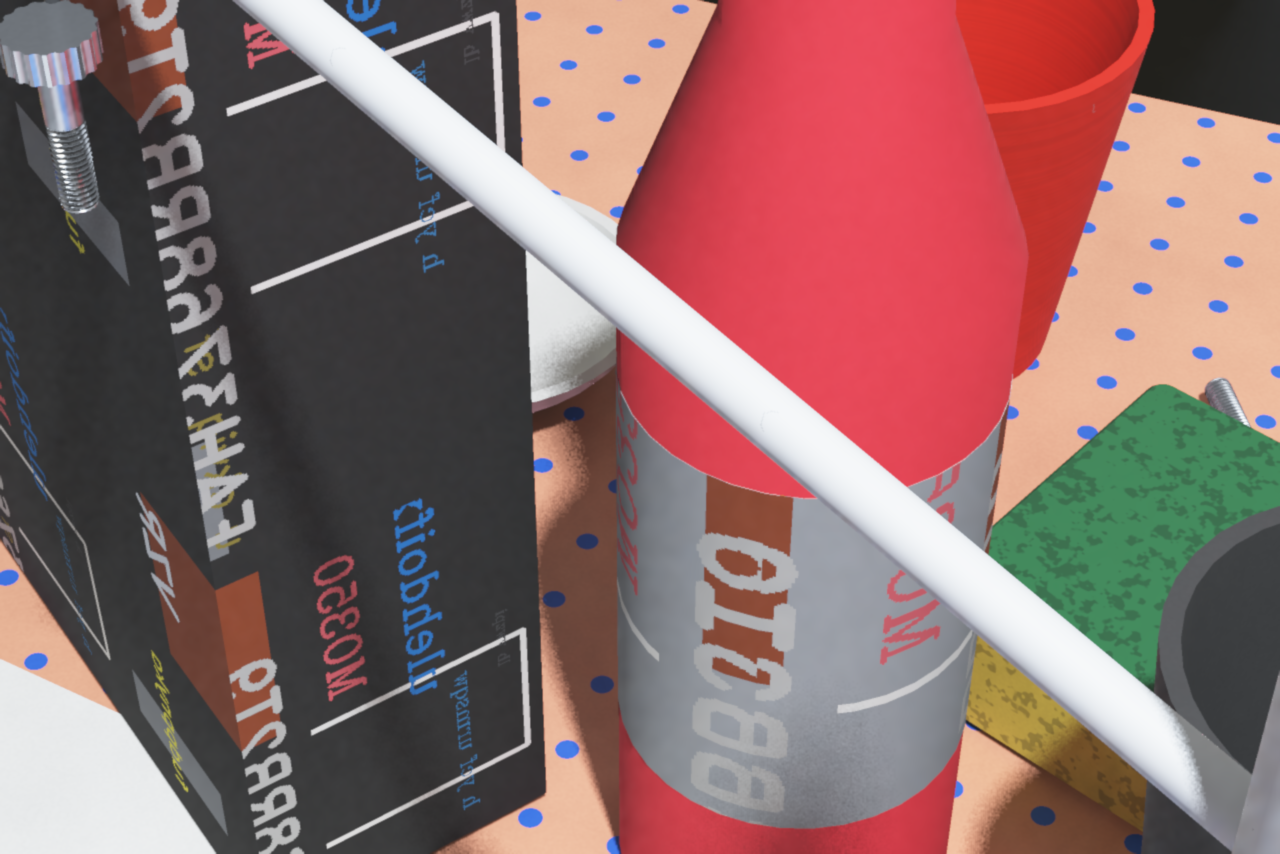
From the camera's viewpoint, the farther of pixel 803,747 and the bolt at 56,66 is pixel 803,747.
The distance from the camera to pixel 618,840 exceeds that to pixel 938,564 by 23.1 cm.
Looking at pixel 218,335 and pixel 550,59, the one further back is pixel 550,59.
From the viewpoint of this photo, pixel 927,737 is 39.9 cm away.
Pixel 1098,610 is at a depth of 44.7 cm.
